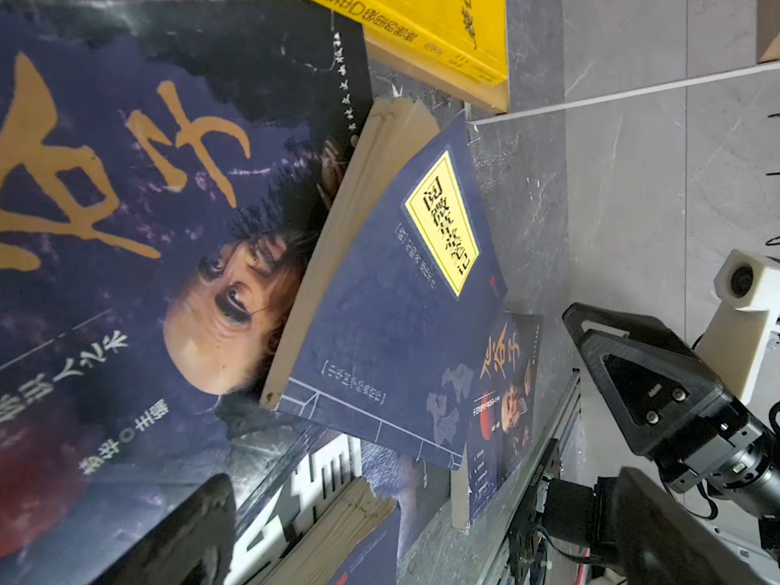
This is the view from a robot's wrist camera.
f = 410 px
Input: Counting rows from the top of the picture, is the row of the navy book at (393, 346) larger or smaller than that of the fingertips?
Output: smaller
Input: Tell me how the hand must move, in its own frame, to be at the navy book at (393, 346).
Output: 1.6 cm left, 2.8 cm down and 9.2 cm forward
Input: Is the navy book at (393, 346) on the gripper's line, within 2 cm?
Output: no
